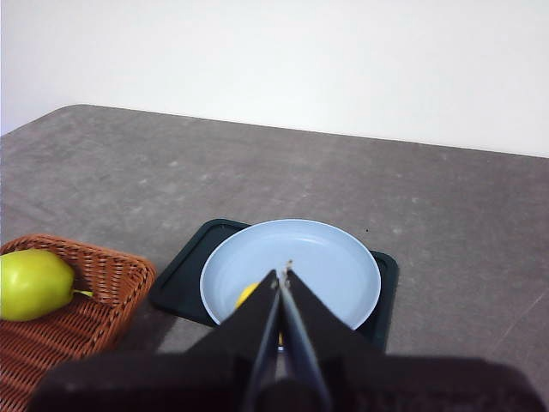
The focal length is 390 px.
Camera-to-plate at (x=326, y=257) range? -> It's roughly 47.6 centimetres from the lens.
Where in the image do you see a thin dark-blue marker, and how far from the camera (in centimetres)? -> I can't see the thin dark-blue marker here.
